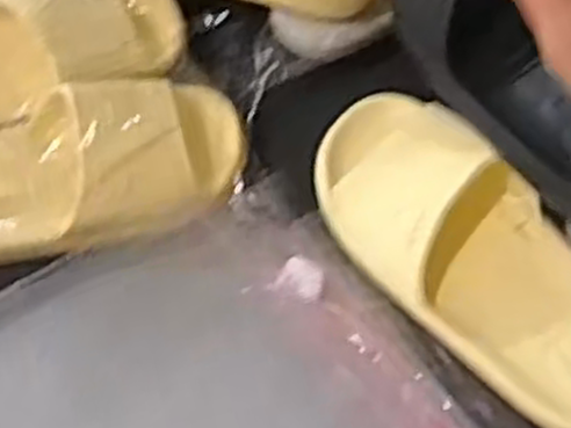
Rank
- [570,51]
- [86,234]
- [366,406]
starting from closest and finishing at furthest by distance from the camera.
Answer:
[570,51] → [366,406] → [86,234]

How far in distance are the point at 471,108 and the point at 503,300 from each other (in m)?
0.116

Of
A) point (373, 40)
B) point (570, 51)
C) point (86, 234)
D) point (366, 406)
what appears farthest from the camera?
point (373, 40)

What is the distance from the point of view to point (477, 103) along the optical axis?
1.765ft

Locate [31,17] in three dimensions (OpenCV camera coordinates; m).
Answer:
(-0.165, -0.128, 0.597)

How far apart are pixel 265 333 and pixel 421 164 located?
0.137 meters

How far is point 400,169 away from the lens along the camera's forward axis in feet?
1.841

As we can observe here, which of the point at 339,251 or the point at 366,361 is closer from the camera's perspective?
the point at 366,361

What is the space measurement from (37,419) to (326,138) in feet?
0.861

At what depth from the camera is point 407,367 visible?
533 millimetres

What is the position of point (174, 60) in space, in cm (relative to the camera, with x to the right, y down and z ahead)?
(-7.8, -10.8, 64.6)

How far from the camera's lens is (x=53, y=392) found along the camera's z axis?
50.7 cm

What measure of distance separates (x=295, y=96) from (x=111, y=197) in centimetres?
18.2

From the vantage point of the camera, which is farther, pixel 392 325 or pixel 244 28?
pixel 244 28

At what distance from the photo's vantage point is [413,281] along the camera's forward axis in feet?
1.784

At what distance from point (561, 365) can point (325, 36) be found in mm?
283

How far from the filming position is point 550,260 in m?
0.548

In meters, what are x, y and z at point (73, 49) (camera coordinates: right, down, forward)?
(-0.140, -0.109, 0.605)

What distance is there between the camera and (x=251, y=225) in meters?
0.588

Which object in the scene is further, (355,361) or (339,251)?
(339,251)

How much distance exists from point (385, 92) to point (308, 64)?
2.91 inches

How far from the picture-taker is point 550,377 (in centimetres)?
52.5

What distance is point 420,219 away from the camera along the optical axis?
0.536m
